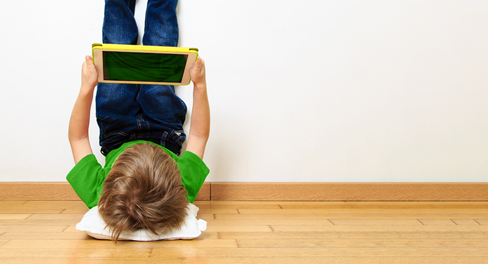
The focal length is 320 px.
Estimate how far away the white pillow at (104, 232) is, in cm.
72.1
